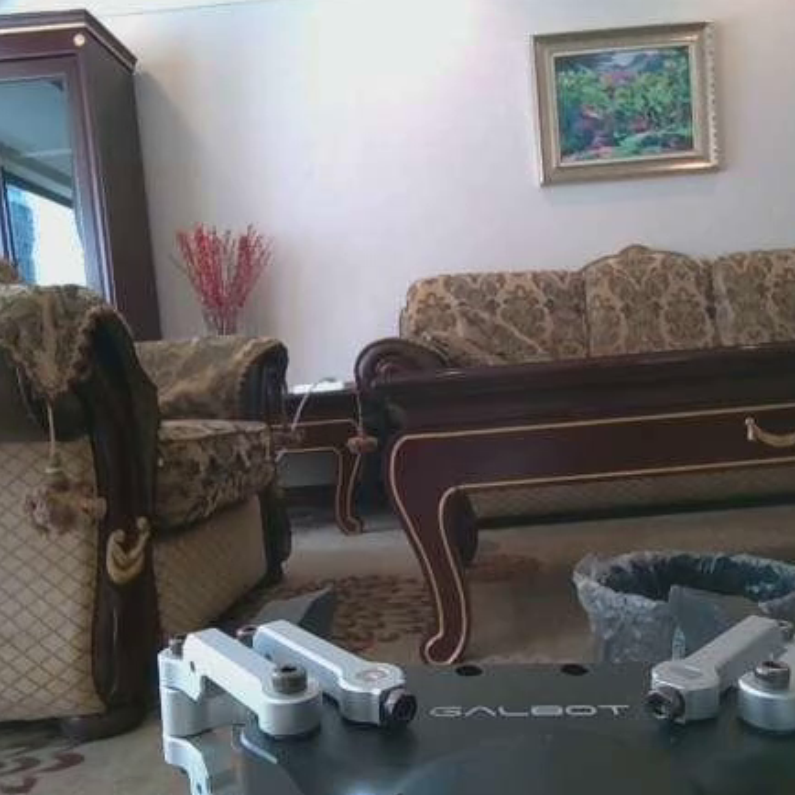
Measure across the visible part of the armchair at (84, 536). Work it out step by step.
True span ≈ 65.9 cm
Edge pixels: (84, 290), (84, 737)
Span in pixels = 737 - 290 = 447 px
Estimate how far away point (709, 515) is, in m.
2.372
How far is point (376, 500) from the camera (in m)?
2.974
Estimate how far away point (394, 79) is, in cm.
323.9
